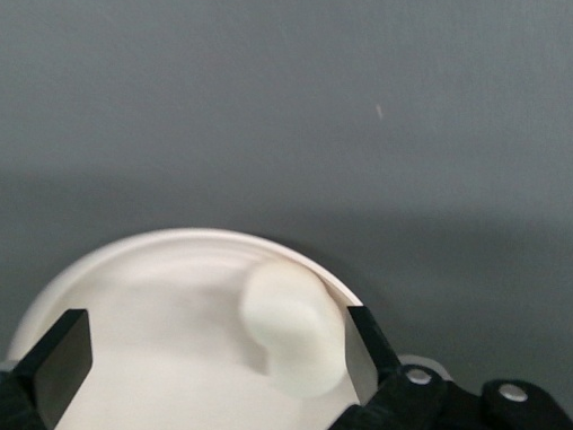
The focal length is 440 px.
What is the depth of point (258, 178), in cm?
22.7
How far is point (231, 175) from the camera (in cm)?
22.7
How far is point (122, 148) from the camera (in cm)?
22.8
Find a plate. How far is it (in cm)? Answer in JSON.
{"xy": [165, 348], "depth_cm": 24.1}
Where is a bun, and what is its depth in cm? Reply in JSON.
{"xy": [291, 330], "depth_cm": 20.5}
